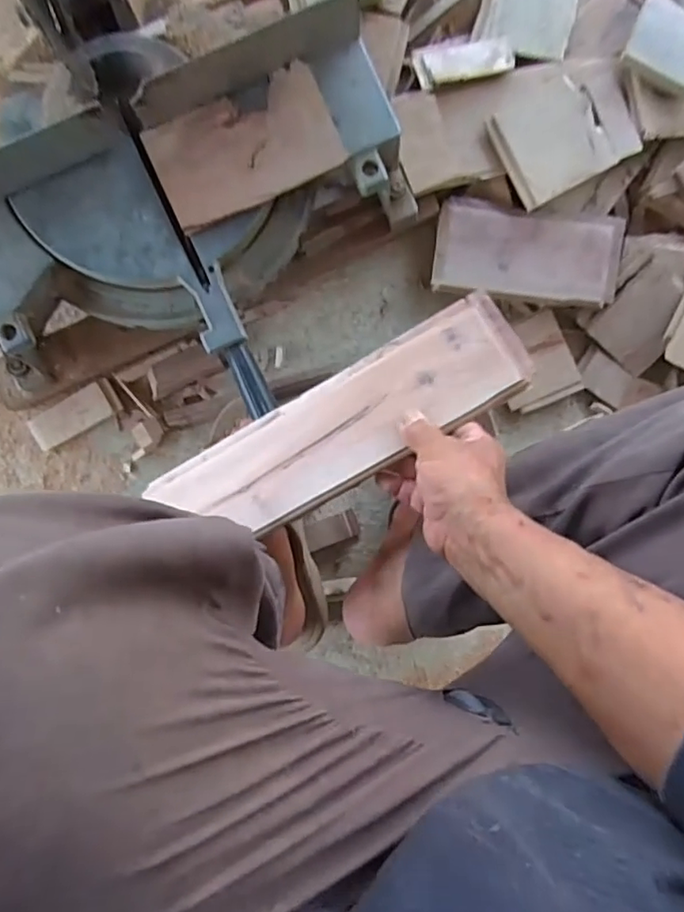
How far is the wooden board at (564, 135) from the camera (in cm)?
58.6
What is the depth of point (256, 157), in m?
0.513
